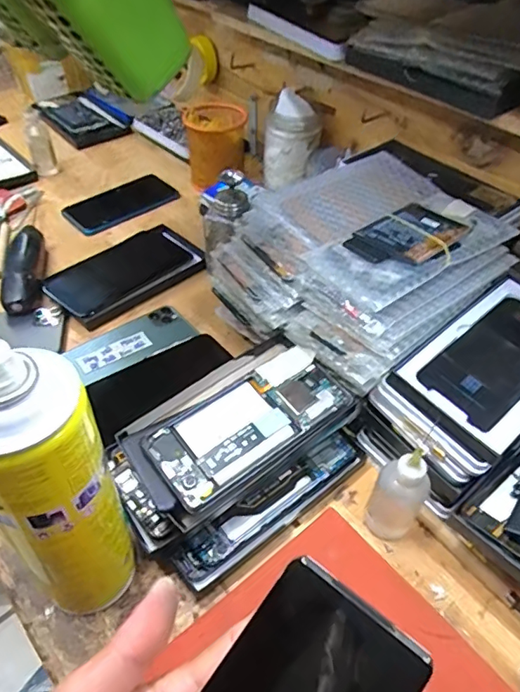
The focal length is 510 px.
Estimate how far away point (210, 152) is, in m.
0.683
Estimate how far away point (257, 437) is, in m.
0.388
